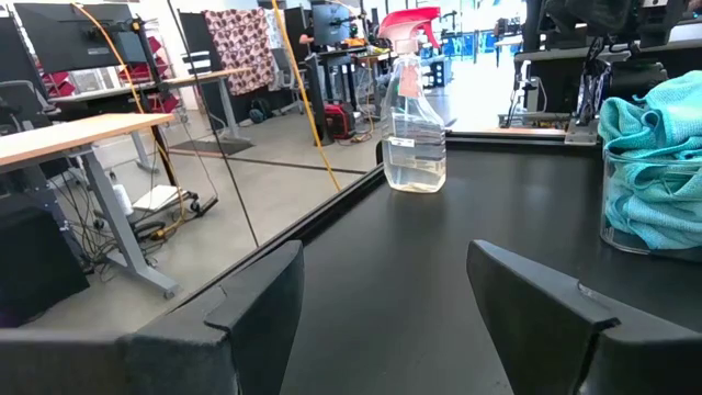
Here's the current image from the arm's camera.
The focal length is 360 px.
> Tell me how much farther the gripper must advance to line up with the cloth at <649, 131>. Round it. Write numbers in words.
twenty-six centimetres
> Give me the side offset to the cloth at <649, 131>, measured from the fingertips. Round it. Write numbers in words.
twenty-nine centimetres to the right
